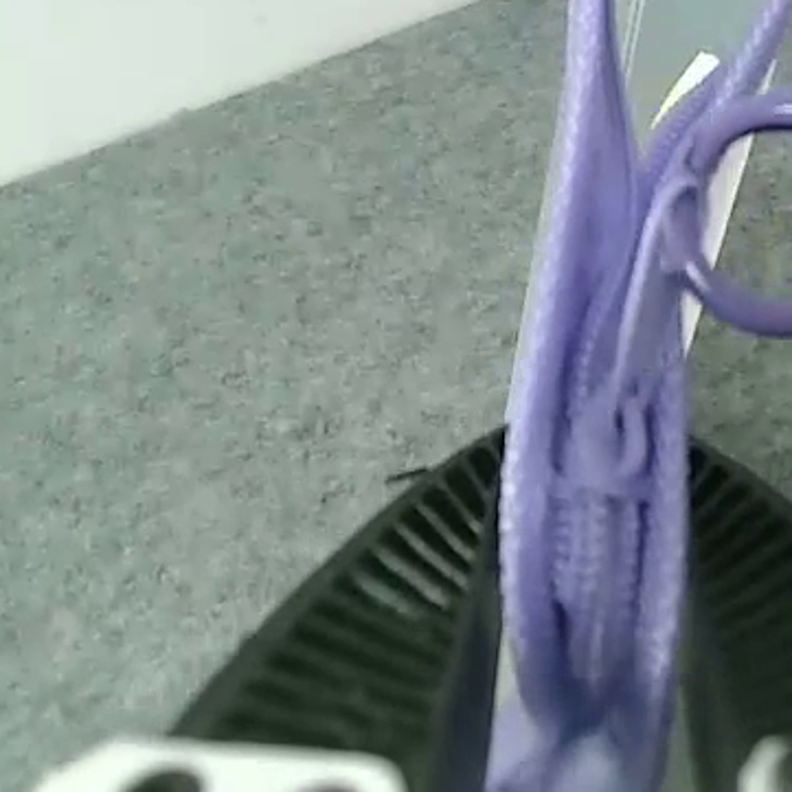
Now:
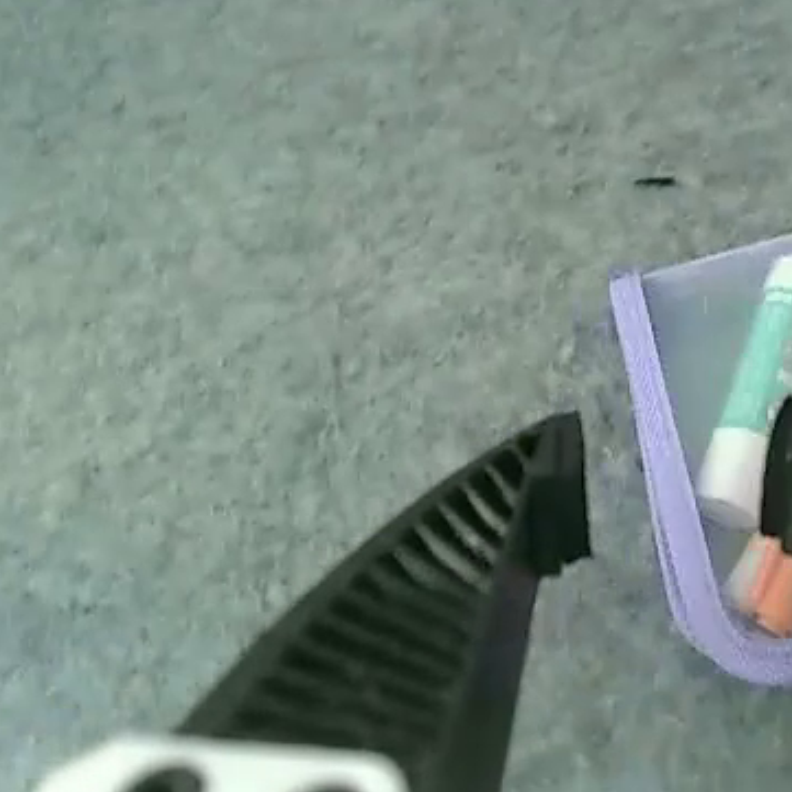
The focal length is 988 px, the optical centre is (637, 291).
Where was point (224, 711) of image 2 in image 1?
on the gripper
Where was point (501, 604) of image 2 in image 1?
on the gripper
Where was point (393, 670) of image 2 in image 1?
on the gripper
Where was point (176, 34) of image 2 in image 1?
out of view
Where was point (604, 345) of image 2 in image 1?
hidden
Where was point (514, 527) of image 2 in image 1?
on the gripper
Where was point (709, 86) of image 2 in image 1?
[452, 352]
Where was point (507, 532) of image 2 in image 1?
on the gripper
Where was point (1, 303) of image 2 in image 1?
out of view
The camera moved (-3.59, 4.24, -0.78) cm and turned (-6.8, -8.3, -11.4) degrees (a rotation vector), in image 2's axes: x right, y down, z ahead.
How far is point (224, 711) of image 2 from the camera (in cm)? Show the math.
Same point in image 1: it moves with the camera, so can't triangulate
Estimated depth ≈ 8.2 cm
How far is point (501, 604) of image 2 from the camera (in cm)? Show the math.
Same point in image 1: it moves with the camera, so can't triangulate
Estimated depth ≈ 10.3 cm
